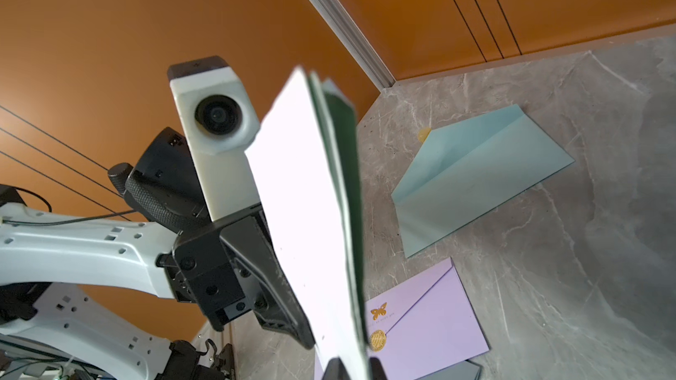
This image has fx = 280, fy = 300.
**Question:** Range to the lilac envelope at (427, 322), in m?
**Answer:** 0.314

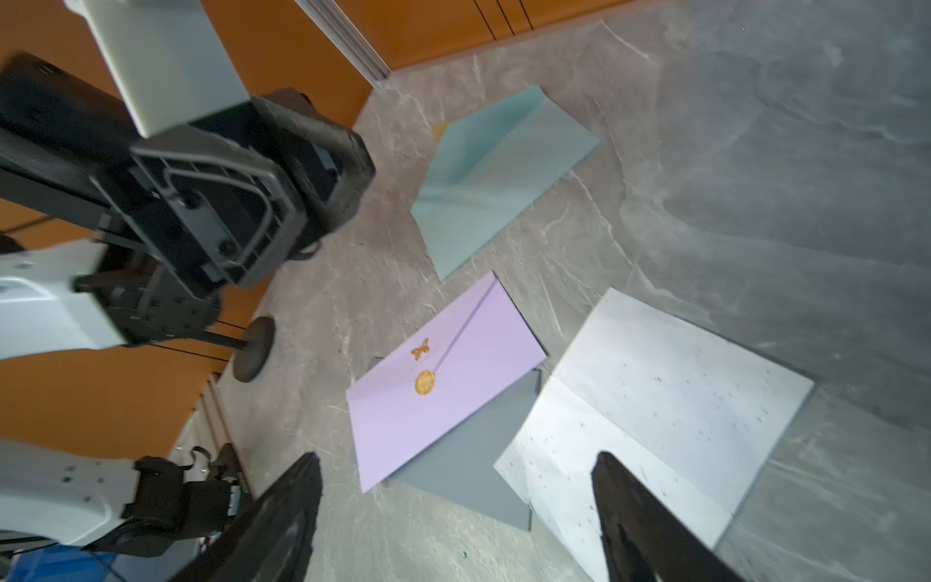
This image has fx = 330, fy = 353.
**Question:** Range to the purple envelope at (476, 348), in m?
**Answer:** 0.322

